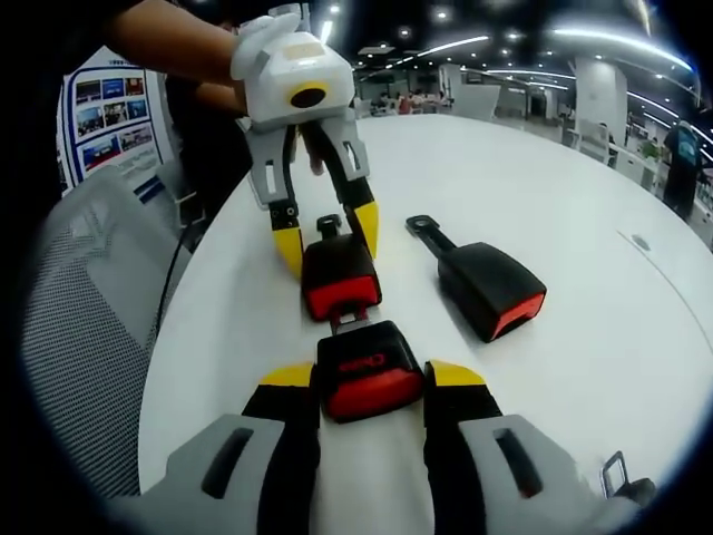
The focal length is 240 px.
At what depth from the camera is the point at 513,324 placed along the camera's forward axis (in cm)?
12.6

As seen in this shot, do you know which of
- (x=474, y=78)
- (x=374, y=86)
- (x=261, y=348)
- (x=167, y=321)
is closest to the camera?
(x=261, y=348)

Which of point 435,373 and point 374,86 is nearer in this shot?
point 435,373

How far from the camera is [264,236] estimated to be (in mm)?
270

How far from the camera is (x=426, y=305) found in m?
0.161

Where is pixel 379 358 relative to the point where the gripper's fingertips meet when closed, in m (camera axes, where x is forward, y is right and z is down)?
(-0.019, 0.003, -0.016)

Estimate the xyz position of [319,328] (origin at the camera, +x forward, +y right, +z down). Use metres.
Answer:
(0.158, -0.031, 0.046)

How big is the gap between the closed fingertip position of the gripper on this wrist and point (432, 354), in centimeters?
3.8

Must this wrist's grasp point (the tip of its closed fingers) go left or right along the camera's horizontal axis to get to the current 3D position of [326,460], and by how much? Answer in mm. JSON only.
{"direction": "left", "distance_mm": 23}

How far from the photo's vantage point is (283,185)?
0.556 feet

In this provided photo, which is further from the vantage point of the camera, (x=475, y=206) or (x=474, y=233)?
(x=475, y=206)

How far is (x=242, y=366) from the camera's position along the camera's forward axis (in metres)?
0.136

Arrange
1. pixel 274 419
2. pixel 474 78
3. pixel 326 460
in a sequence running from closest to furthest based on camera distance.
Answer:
1. pixel 274 419
2. pixel 326 460
3. pixel 474 78

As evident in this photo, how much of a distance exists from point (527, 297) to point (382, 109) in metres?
5.689

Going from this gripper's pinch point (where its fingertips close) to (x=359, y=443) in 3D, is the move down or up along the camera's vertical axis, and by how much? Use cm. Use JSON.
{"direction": "down", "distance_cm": 3.0}

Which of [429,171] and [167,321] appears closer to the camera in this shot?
[167,321]

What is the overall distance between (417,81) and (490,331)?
6.648m

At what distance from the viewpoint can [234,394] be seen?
0.389ft

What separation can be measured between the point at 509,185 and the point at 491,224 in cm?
15.4

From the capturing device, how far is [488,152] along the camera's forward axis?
1.577ft

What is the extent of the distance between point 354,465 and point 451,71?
671.6cm

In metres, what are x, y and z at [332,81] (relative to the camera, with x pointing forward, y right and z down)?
(0.109, -0.019, -0.107)

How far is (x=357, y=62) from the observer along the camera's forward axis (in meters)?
4.537

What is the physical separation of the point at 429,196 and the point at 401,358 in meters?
0.247

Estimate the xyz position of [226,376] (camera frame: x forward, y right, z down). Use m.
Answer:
(0.129, -0.095, 0.078)

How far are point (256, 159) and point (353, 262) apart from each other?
0.111 meters

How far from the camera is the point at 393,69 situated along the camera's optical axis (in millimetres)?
4553
